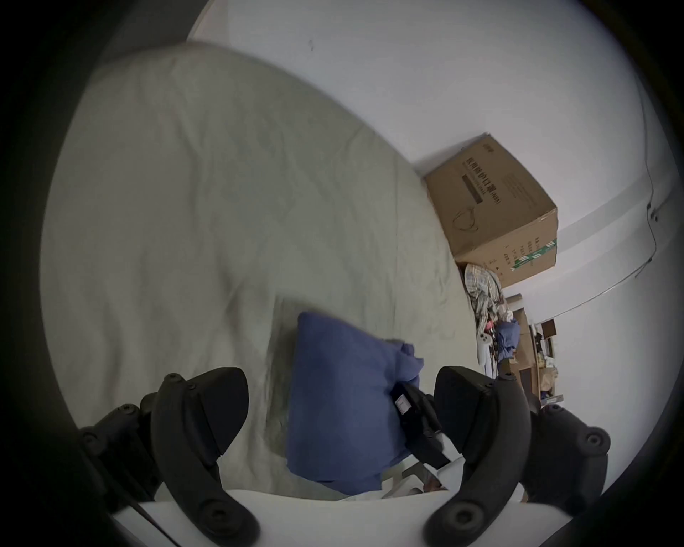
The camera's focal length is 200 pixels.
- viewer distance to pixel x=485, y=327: 68.9 centimeters
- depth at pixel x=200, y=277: 15.3 centimeters
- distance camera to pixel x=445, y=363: 38.4 centimeters
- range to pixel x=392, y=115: 75.7 centimeters
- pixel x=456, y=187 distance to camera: 83.2 centimeters
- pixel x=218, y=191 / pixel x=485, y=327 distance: 94.4 centimeters
